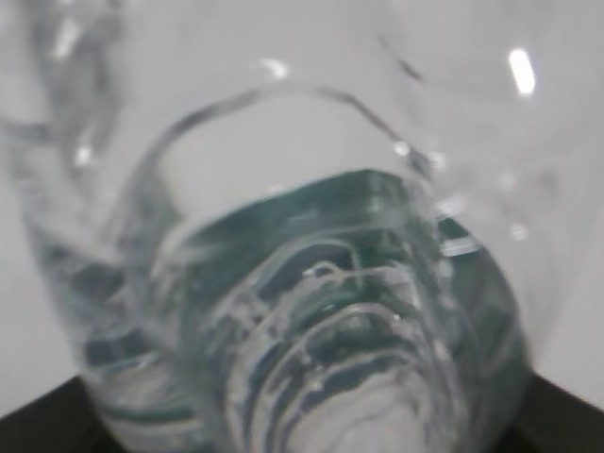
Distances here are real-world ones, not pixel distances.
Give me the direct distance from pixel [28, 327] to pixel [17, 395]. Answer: Approximately 39 mm
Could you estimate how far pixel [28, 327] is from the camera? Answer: Approximately 284 mm
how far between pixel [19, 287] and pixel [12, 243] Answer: Approximately 27 mm
